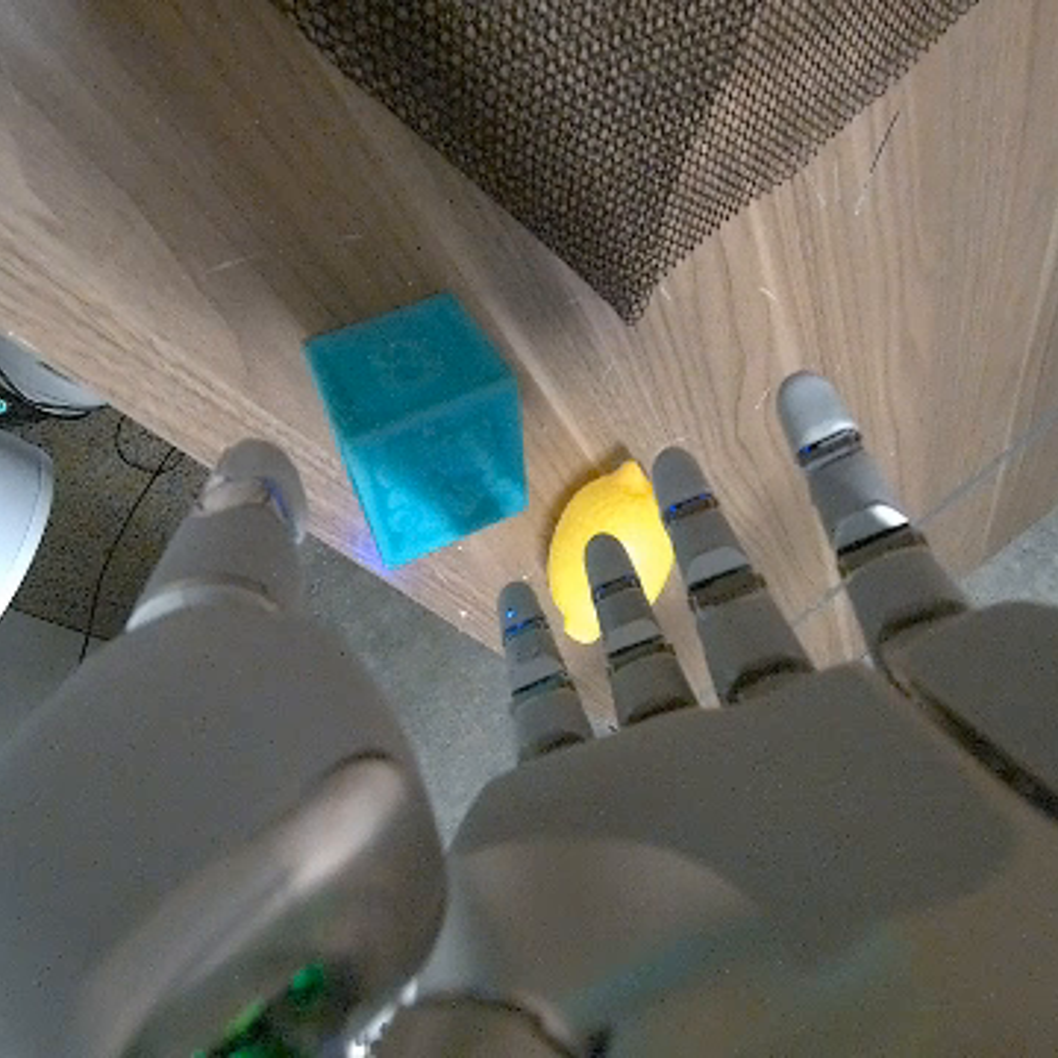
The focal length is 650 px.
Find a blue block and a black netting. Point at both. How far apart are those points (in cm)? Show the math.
Blue block: at (412, 380), depth ≈ 20.2 cm
Black netting: at (624, 113), depth ≈ 21.5 cm
Gap across the image ≈ 10.8 cm
Depth gap = 21.5 - 20.2 = 1.3 cm
Total distance = √(gap across the image² + depth gap²) = √(10.8² + 1.3²) = 10.9 cm
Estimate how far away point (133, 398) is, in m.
0.21
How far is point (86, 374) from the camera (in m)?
0.20
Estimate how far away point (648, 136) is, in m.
0.22
